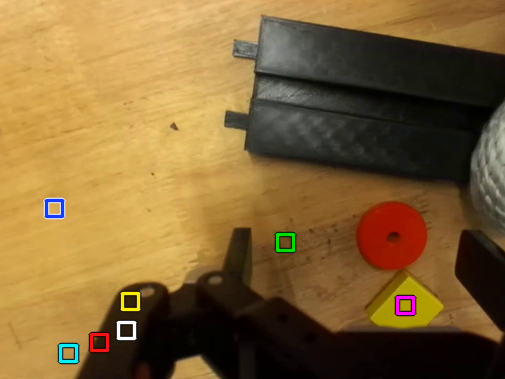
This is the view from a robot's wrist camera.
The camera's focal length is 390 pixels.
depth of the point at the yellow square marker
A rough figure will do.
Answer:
11 cm
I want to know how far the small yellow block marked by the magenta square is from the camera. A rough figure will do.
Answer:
20 cm
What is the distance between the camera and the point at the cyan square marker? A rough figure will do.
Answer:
23 cm
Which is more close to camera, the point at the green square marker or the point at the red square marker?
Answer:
the point at the red square marker
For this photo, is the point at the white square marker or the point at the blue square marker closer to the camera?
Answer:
the point at the white square marker
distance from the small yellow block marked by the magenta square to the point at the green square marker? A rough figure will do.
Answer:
7 cm
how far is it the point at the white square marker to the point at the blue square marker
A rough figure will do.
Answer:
14 cm
